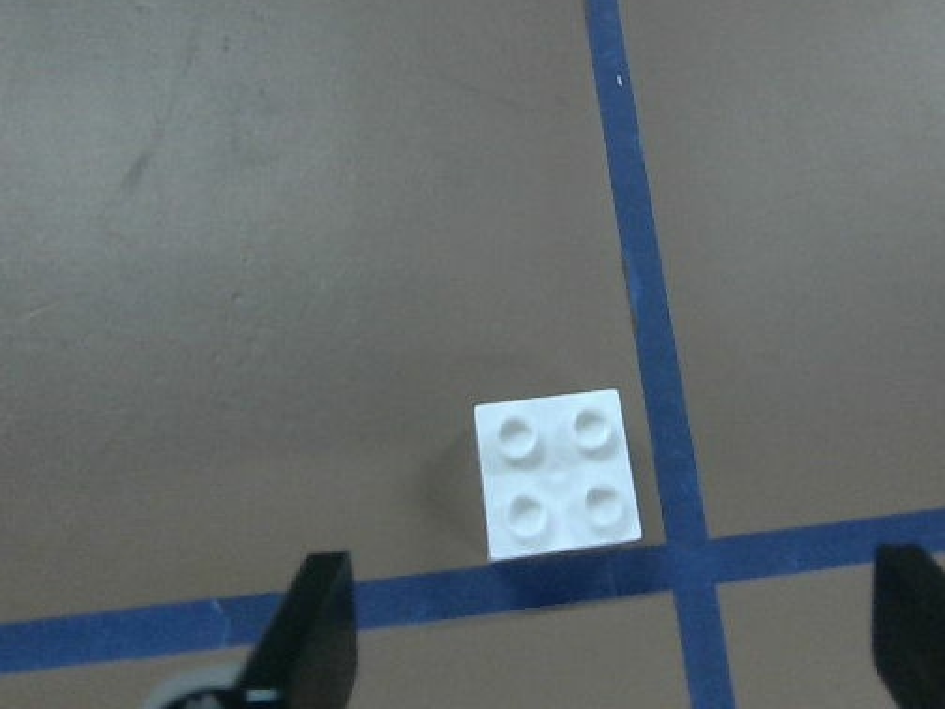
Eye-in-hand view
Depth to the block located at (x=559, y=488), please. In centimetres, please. 18.2cm
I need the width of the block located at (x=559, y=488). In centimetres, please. 3.1cm
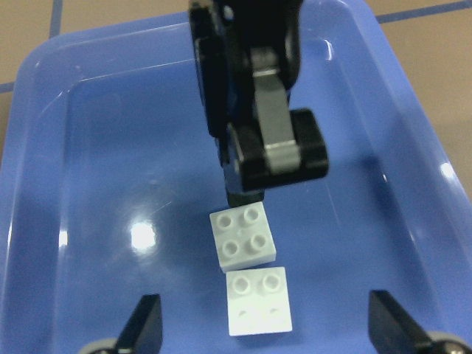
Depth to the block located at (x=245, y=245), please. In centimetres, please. 19.0cm
